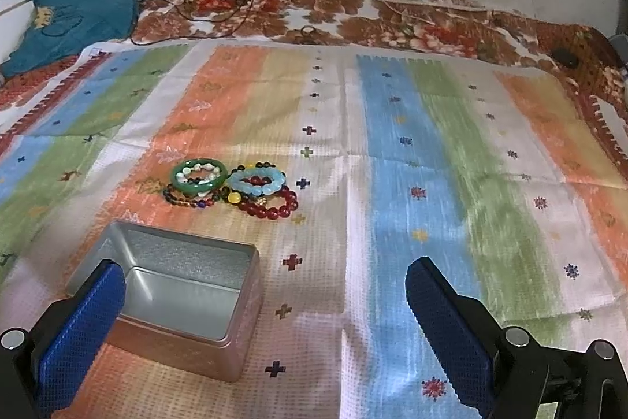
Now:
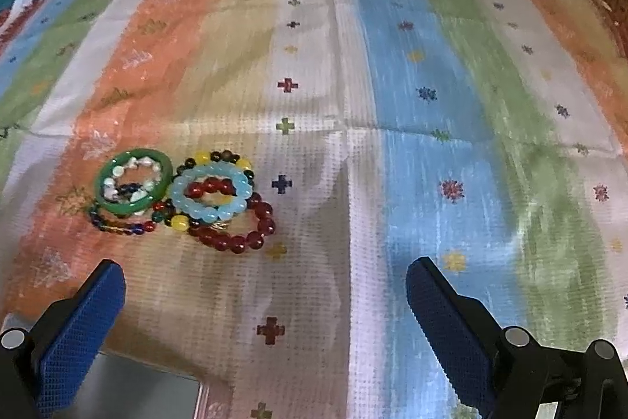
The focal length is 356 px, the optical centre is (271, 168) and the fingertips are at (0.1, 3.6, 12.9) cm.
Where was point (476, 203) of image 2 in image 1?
[435, 202]
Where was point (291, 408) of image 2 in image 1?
[305, 305]
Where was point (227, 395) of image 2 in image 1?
[258, 301]
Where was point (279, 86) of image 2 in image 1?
[303, 131]
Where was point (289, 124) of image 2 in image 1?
[310, 151]
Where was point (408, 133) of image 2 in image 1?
[389, 160]
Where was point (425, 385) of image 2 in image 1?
[399, 303]
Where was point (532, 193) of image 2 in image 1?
[479, 199]
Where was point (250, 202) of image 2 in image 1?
[282, 191]
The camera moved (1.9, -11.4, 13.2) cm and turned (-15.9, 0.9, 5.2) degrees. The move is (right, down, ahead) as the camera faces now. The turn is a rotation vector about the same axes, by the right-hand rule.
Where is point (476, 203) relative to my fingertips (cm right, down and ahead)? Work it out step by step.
Same point in image 1: (435, 202)
Lens distortion: noticeable, but triangulation still works here
With the camera's turn undone = (435, 202) rotated by (15.9, -0.9, -5.2) degrees = (429, 88)
Disparity in y = 88 - 203 = -115 px
Pixels from centre = 88 - 168 = -80 px
Depth = (focal length · move down - pixels from centre · move ahead) / disparity = (356 · (-11.4) - (-80) · 13.2) / (-115) = (-4058.4 - (-1056)) / (-115) = -3002.4 / (-115) = 26.1 cm
Right of the camera ≈ 17.1 cm
Down from the camera ≈ 2.9 cm
From the fingertips = (right, down, depth) - fingertips = (17.1, 2.9, 26.1) - (0.1, 3.6, 12.9) = (17.0, -0.7, 13.2) cm
If I closed now, would that point be between the fingertips? no
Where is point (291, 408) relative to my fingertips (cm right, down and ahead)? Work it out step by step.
Same point in image 1: (305, 305)
Lens distortion: too large to triangulate
Depth ≈ 18.1 cm
Right of the camera ≈ 1.2 cm
Down from the camera ≈ 14.7 cm
From the fingertips = (right, down, depth) - fingertips = (1.2, 14.7, 18.1) - (0.1, 3.6, 12.9) = (1.1, 11.1, 5.2) cm
If I closed now, would that point be between the fingertips? no
